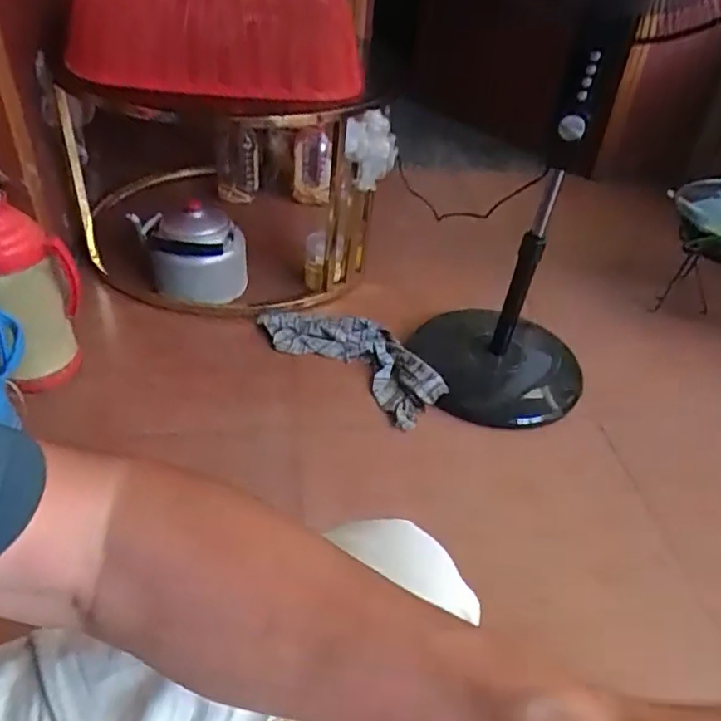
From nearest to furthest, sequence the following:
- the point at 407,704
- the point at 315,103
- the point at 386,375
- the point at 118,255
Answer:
1. the point at 407,704
2. the point at 315,103
3. the point at 386,375
4. the point at 118,255

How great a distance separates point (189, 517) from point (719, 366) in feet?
4.454

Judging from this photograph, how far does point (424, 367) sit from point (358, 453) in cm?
21.3

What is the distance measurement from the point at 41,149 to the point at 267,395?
625 millimetres

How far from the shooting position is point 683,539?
112.0 centimetres

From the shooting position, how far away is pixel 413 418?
116.7cm

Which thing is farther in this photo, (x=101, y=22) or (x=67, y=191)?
(x=67, y=191)

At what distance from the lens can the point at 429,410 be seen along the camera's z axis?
1.189 m

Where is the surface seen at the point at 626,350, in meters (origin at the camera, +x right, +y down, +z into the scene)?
(0.565, -0.022, 1.330)

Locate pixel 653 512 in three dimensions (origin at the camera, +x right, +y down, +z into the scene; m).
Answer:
(0.535, 0.277, 1.144)

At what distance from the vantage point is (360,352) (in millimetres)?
1284

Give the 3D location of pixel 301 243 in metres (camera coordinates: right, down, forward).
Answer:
(-0.139, -0.277, 1.485)

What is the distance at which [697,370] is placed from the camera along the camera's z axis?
132.4 centimetres

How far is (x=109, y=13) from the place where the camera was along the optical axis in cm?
112.4

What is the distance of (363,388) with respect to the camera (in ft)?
4.102

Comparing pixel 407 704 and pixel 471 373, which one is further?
pixel 471 373

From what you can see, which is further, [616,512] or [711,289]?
[711,289]

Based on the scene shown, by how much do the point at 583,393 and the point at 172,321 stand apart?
2.855 ft

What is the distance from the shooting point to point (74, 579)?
0.949 feet

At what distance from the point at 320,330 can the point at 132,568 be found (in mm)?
1026

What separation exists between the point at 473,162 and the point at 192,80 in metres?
1.271

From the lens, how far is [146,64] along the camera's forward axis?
113.1 centimetres

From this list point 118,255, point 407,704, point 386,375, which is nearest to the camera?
point 407,704
